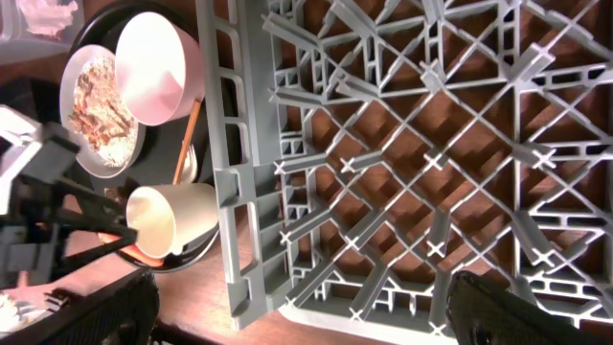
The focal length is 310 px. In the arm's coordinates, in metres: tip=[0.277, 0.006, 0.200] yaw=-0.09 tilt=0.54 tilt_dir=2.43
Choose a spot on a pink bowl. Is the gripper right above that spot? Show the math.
Pink bowl: at (152, 62)
Spot straight below the gripper: (403, 189)
Gap right in the picture: about -0.308 m
Gap up in the picture: about 0.133 m
Picture right, in the arm's axes = (cos(yaw), sin(yaw)) = (cos(-0.09), sin(-0.09)) = (0.996, -0.090)
Picture up, in the arm's axes = (-sin(yaw), cos(yaw)) = (0.090, 0.996)
Move = gap right * picture right + gap up * picture up = -0.308 * (0.996, -0.090) + 0.133 * (0.090, 0.996) = (-0.295, 0.160) m
Goal = tip + move = (0.277, 0.006) + (-0.295, 0.160) = (-0.018, 0.166) m
Distance to move = sqrt((-0.295)^2 + 0.160^2) = 0.336 m
Lined up (within 0.02 m)? 0.336 >= 0.02, so no
